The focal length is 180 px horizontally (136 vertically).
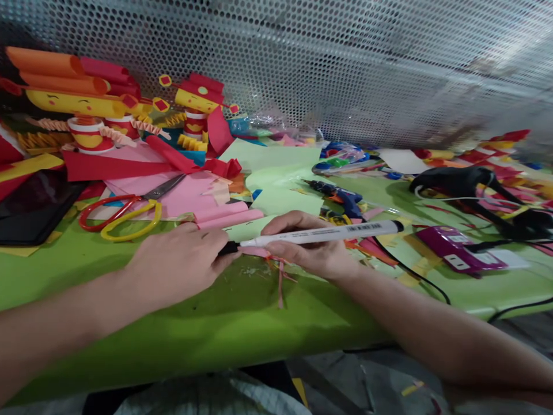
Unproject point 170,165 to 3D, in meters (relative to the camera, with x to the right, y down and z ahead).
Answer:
(-0.198, -0.109, 0.308)

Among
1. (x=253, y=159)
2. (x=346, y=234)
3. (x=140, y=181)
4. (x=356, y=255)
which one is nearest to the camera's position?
(x=346, y=234)

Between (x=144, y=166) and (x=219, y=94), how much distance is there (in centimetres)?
28.4

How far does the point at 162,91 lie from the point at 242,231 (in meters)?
0.475

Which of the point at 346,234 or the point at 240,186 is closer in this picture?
the point at 346,234

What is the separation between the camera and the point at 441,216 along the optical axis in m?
0.547

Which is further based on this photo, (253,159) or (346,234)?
(253,159)

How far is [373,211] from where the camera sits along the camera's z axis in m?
0.455

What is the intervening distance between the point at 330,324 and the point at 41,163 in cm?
51.1

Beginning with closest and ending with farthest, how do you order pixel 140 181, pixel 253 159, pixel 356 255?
pixel 140 181 → pixel 356 255 → pixel 253 159

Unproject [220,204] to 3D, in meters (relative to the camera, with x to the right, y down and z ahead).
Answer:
(-0.092, -0.008, 0.292)

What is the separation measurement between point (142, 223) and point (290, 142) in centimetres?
45.2

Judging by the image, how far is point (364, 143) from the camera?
0.787 m

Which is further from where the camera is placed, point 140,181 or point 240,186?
point 240,186

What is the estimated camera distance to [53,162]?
0.212m

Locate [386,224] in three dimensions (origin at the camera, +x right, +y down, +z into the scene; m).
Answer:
(0.083, 0.018, 0.180)

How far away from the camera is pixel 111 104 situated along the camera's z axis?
0.719 feet

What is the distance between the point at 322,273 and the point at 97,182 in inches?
14.22

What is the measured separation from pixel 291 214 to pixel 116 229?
0.225 meters

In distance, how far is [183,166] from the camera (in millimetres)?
306

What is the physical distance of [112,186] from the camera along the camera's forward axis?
0.234 meters

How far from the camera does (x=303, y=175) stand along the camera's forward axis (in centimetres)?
47.2

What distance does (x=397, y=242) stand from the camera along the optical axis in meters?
0.396
